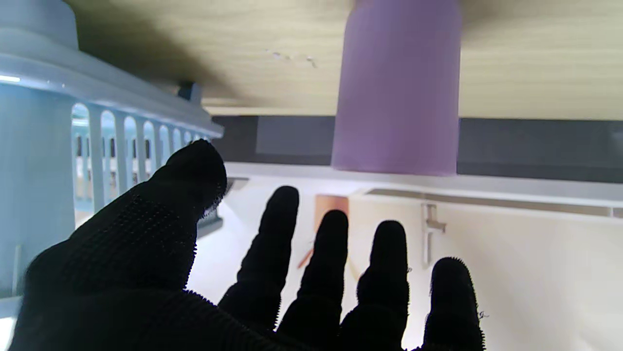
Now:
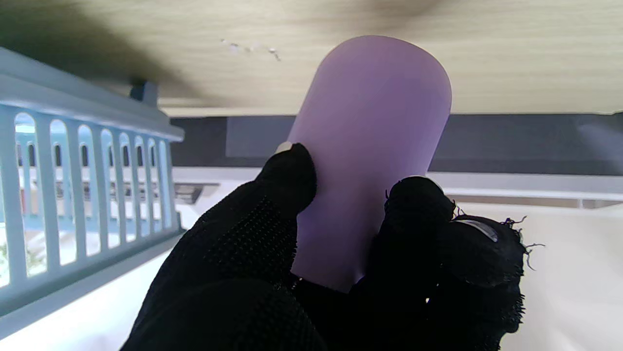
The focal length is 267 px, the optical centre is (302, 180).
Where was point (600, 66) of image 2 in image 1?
out of view
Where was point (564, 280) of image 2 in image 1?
[590, 288]
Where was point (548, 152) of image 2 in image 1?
[579, 159]
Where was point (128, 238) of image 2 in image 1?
hidden
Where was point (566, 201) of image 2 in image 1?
[596, 208]
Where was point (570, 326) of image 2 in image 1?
[595, 336]
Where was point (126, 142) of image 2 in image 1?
[178, 137]
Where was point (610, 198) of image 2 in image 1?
out of view
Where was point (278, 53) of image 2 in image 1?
[315, 61]
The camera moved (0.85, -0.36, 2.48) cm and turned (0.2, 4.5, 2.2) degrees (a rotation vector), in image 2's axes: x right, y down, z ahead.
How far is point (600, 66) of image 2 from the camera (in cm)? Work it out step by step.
In image 1: out of view, so can't triangulate
Depth ~ 22.5 cm
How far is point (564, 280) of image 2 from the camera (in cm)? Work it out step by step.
In image 1: (590, 288)
Lens distortion: too large to triangulate
Depth ~ 38.9 cm
